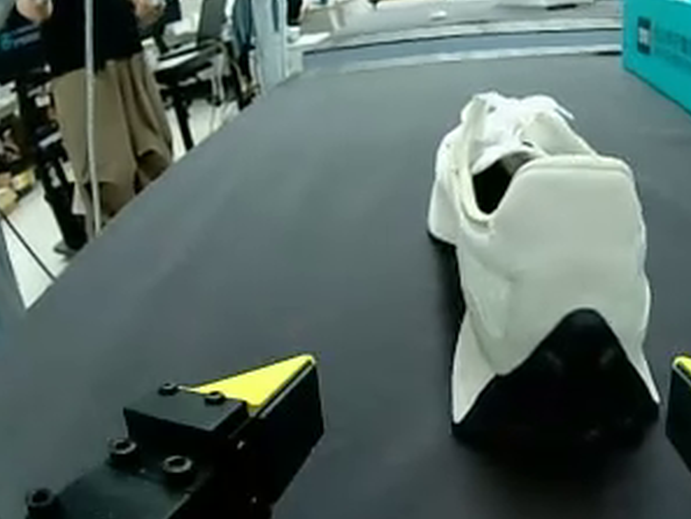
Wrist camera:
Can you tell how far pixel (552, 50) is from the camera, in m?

Along the camera's viewing axis, pixel (552, 50) is 0.847 metres out.

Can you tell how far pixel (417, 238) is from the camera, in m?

Along the camera's viewing axis, pixel (417, 238) is 0.345 metres out.

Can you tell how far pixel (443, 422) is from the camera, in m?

Along the camera's viewing axis, pixel (443, 422) is 0.210 metres out.

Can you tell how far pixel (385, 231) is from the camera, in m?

Along the camera's viewing axis, pixel (385, 231) is 0.365 metres out.

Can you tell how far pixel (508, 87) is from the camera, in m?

Along the camera's viewing axis, pixel (508, 87) is 0.651 metres out.

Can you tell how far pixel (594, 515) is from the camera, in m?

Along the camera's viewing axis, pixel (594, 515) is 0.151 metres out.

